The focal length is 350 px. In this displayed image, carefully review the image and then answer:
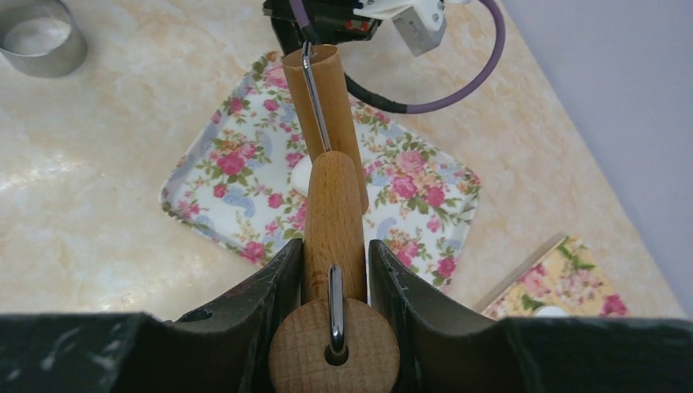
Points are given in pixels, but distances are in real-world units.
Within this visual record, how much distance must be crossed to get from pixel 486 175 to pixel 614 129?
20.9 centimetres

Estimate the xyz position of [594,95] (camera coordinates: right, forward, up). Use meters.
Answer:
(0.349, 0.492, 0.146)

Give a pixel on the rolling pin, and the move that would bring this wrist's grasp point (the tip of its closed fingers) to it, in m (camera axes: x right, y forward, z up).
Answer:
[337,205], offset (0.000, -0.002, 0.018)

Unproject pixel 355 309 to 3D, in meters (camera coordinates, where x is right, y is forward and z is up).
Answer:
(0.002, 0.091, -0.028)

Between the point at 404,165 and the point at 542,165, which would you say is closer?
the point at 404,165

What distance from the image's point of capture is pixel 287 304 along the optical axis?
0.094 metres

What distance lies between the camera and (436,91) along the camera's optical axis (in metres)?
0.462

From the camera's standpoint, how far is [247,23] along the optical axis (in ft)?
1.323

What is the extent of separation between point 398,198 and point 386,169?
0.036 m

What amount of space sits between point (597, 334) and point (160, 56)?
42.4 centimetres

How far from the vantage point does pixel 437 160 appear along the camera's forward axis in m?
0.432

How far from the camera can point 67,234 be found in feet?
0.978

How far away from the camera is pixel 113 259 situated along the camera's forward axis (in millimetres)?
303

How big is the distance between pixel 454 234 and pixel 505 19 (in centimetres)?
35.9

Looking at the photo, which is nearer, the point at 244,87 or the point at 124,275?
the point at 124,275

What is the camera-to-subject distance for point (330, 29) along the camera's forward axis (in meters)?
0.305

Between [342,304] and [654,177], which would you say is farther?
[654,177]

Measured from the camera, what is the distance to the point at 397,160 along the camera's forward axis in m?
0.415
